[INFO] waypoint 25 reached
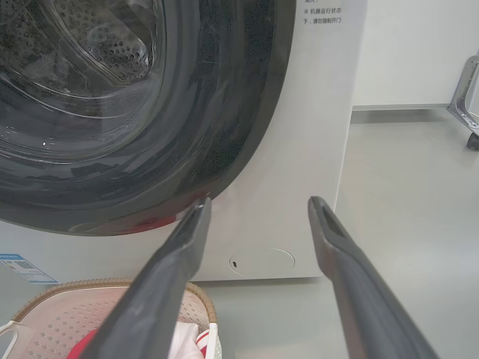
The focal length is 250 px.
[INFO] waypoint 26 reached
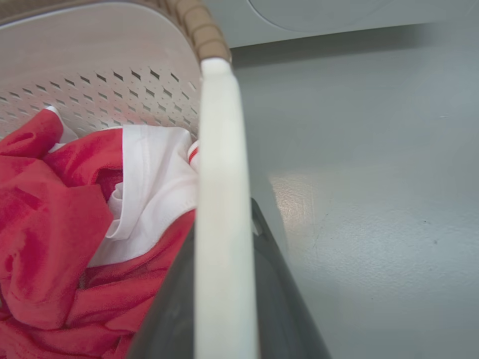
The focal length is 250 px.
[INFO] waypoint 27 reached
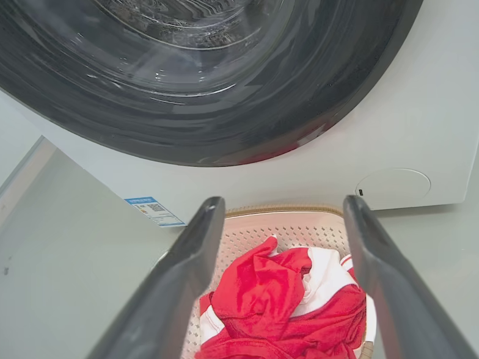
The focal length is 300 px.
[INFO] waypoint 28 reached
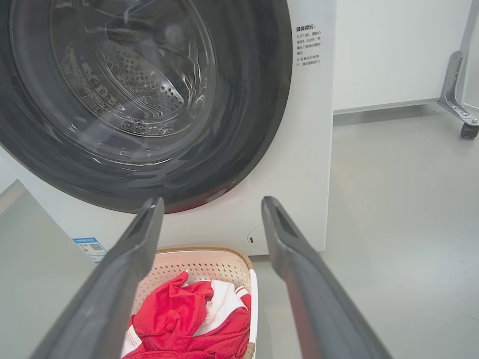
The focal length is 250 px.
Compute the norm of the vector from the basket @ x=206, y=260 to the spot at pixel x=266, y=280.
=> 16.6cm
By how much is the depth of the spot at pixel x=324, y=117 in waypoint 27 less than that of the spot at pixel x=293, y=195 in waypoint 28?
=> 13.8cm
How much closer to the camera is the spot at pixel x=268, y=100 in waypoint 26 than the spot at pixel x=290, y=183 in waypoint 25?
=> 7.7cm
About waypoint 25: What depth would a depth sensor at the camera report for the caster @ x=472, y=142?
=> 71.1cm
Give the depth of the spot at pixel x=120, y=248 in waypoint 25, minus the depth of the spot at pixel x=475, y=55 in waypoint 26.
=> 21.9cm
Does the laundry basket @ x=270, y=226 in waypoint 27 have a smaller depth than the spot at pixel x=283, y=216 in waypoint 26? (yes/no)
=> no
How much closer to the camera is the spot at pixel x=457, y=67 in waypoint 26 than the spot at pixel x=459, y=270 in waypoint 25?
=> 23.2cm
